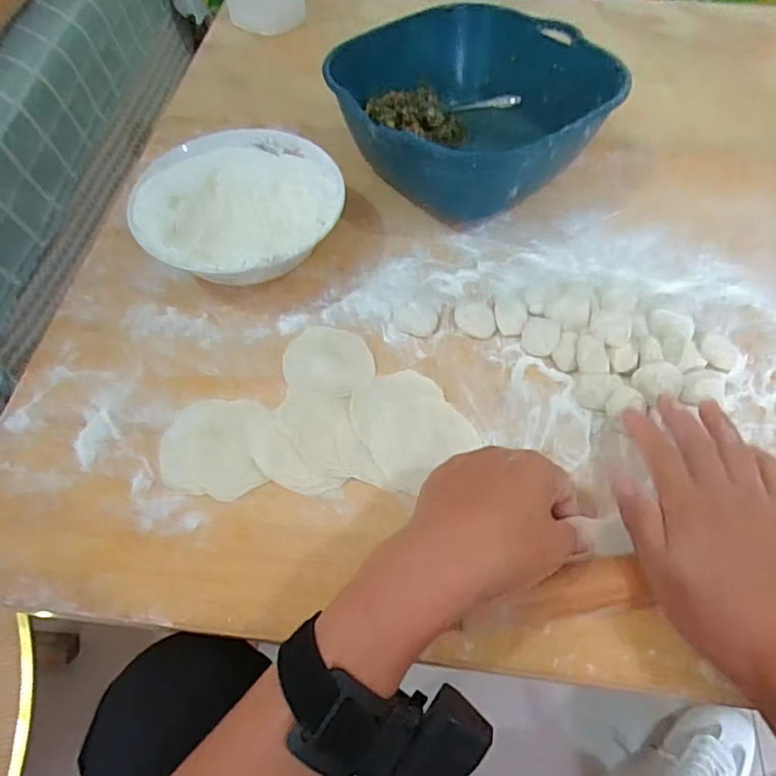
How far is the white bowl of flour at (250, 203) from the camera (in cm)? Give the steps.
Endpoints: (126, 207), (344, 207)
Real size ~ 17.4 cm
Apparent size = 344 - 126 = 218 px
Focal length ~ 570 px
Distance from the camera = focal length * real size / apparent size = 570 * 17.4 / 218 = 45.5 cm
